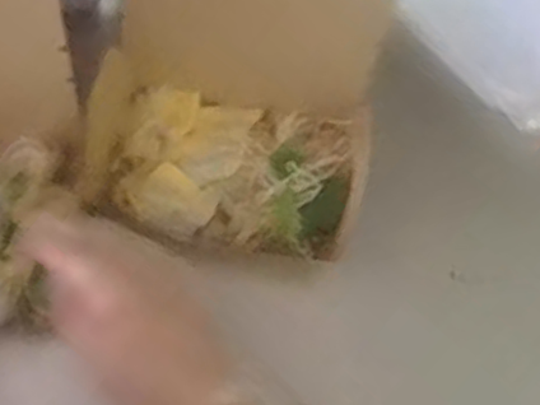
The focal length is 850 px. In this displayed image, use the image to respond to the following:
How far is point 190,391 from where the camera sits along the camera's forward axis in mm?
416

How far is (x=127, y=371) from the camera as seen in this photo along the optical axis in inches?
16.54

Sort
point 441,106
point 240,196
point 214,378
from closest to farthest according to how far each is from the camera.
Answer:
1. point 214,378
2. point 240,196
3. point 441,106

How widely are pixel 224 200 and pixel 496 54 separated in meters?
0.244

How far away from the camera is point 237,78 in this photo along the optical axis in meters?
0.626

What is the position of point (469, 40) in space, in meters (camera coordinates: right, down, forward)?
(0.154, -0.127, 0.678)

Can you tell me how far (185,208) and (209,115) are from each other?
0.251 feet

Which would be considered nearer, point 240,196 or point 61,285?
point 61,285

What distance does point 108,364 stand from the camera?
1.384 feet

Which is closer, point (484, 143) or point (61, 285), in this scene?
point (61, 285)

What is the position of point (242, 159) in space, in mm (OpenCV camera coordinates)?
(-20, -31, 607)

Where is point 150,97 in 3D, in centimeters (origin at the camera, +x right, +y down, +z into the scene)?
(-9.2, -8.1, 64.4)

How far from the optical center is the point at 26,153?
0.600 meters

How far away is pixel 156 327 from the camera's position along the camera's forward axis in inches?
16.71

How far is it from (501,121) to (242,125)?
0.201m

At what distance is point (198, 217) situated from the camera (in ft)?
1.977

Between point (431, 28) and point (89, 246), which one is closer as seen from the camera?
point (89, 246)

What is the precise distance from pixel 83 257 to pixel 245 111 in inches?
9.20

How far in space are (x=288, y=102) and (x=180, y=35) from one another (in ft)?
0.308

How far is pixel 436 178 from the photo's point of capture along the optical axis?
722 mm

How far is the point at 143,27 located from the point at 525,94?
0.292 m

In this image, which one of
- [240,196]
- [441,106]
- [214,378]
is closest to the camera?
[214,378]

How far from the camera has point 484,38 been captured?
2.224 feet
